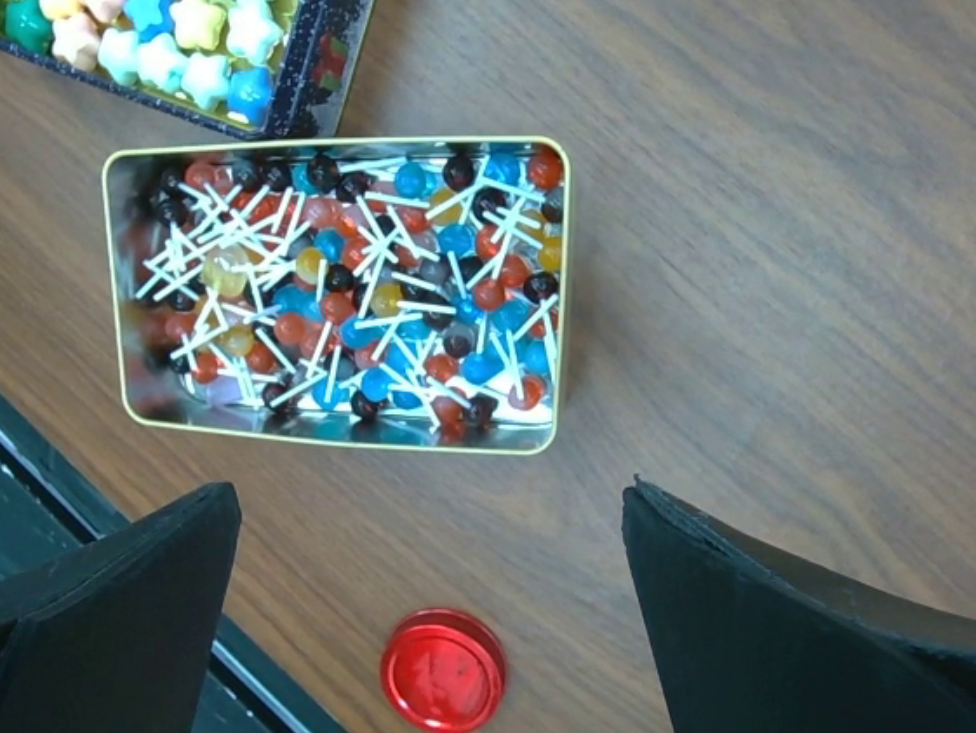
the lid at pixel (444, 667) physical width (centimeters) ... 6
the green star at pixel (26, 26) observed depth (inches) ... 12
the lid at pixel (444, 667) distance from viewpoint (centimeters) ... 34
